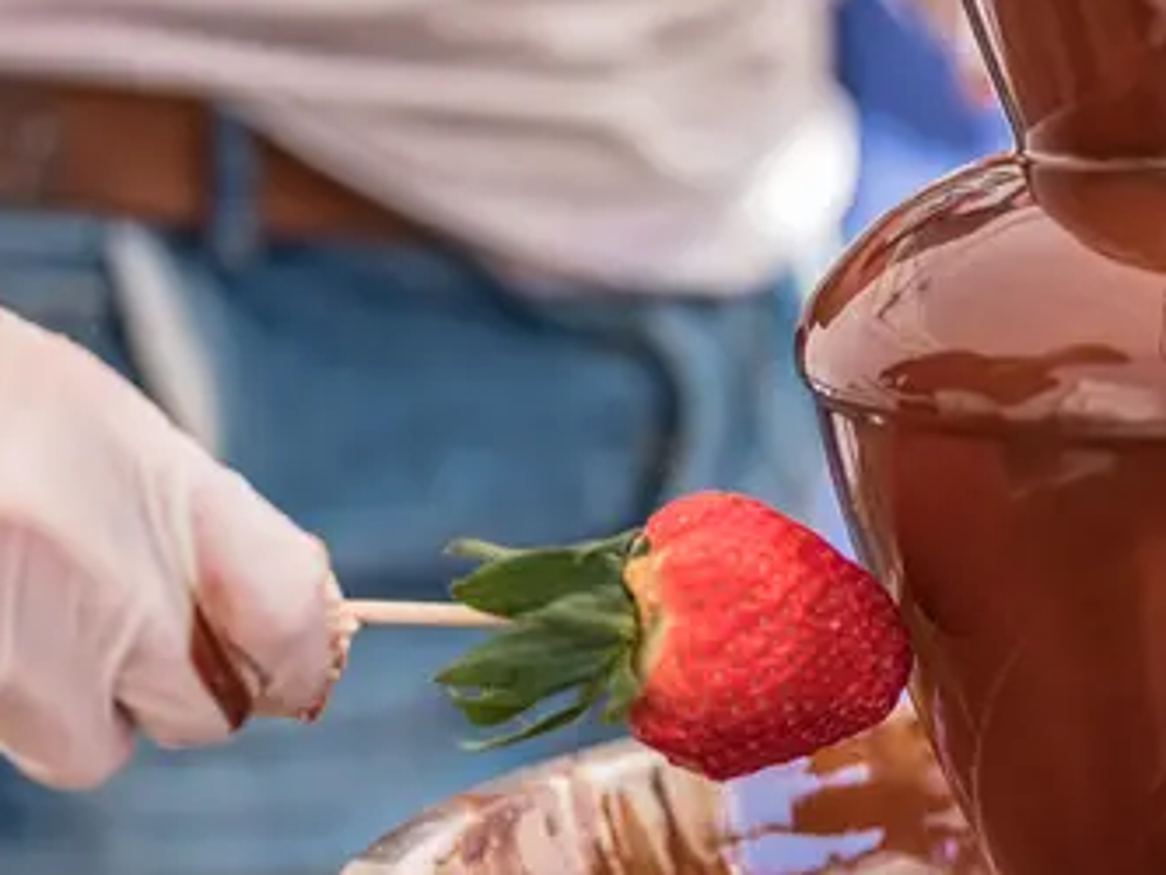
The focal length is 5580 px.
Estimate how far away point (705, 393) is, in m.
1.72
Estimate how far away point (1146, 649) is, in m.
0.88
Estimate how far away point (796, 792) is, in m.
1.01
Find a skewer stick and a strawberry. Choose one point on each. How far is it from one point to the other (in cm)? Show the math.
Skewer stick: pixel (414, 614), depth ~ 96.1 cm
Strawberry: pixel (684, 638), depth ~ 92.3 cm
Offset across the image ~ 4.7 cm
Depth offset = 96.1 - 92.3 = 3.8 cm
Distance = sqrt(offset across the image**2 + depth offset**2) = sqrt(4.7**2 + 3.8**2) = 6.0 cm
